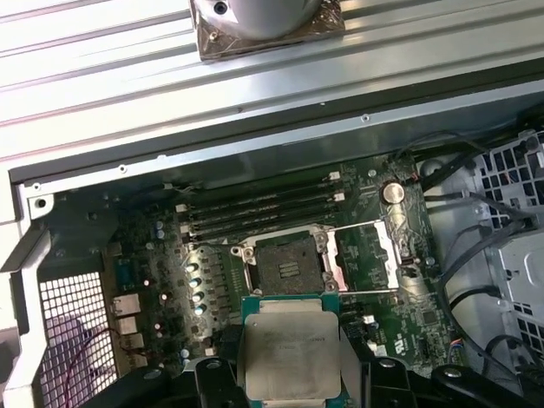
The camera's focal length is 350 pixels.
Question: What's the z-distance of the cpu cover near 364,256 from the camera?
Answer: Around 331 mm.

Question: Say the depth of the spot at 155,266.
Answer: Around 334 mm.

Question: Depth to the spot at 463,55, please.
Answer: Around 363 mm.

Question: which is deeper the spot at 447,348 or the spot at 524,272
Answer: The spot at 447,348.

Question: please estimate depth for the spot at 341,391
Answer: Around 152 mm.

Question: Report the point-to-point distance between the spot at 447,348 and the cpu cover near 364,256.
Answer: Around 116 mm.

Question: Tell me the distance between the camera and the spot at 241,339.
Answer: Around 143 mm.

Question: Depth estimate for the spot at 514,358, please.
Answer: Around 335 mm.

